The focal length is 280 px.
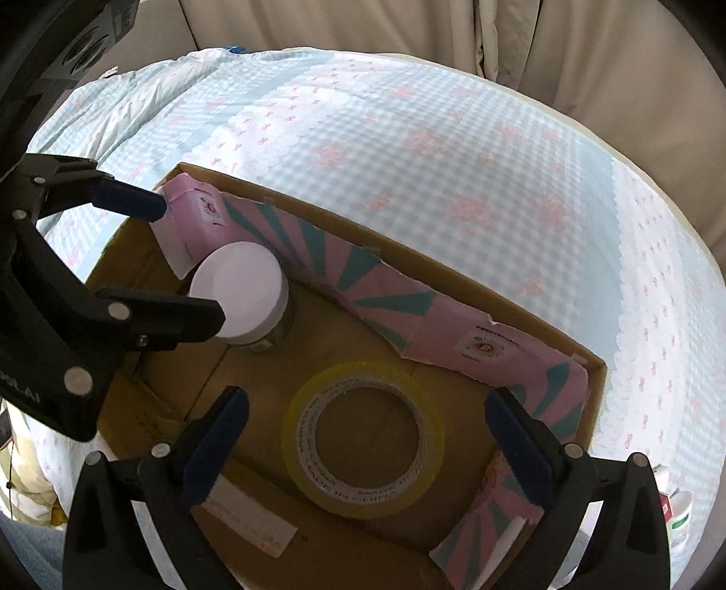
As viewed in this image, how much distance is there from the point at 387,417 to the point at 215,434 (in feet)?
0.425

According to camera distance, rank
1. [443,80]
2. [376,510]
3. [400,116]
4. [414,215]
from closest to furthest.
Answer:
[376,510], [414,215], [400,116], [443,80]

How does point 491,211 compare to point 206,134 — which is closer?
point 491,211

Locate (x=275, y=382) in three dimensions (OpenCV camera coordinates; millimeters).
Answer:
(-64, 63, 191)

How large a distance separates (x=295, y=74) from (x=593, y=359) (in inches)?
24.27

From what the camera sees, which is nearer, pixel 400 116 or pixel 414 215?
pixel 414 215

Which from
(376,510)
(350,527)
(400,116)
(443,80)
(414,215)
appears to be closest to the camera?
(376,510)

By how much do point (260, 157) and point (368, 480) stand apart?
1.154 feet

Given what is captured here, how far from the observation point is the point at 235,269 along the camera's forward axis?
17.1cm

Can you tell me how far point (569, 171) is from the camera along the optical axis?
0.278 meters

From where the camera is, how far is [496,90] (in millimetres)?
374

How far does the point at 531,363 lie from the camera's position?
13.1 centimetres

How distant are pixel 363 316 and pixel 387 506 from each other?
123 mm

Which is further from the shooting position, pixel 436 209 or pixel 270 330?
pixel 436 209

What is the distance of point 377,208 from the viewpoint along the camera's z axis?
0.253 m

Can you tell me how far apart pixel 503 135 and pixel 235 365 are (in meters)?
0.414

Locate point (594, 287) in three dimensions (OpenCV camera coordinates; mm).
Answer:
(232, -11, 211)

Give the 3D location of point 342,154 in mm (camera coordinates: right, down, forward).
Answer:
(-24, -159, 290)

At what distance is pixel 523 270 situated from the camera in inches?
8.74

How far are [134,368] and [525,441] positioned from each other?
295mm

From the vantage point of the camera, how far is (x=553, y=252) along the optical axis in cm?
22.8

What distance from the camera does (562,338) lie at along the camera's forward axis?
0.107 meters

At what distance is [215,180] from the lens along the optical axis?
162mm
